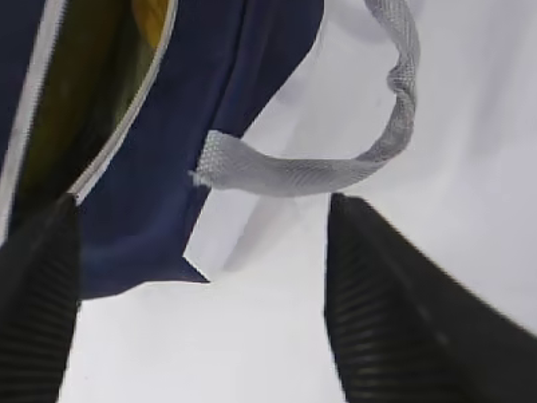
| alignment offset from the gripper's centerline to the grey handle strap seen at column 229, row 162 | 1.2 centimetres to the right and 3.6 centimetres down |
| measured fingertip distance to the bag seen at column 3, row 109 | 13.1 centimetres |
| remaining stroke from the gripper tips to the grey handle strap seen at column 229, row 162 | 9.4 centimetres |
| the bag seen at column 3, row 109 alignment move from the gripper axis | 6.6 centimetres to the left and 2.3 centimetres down |
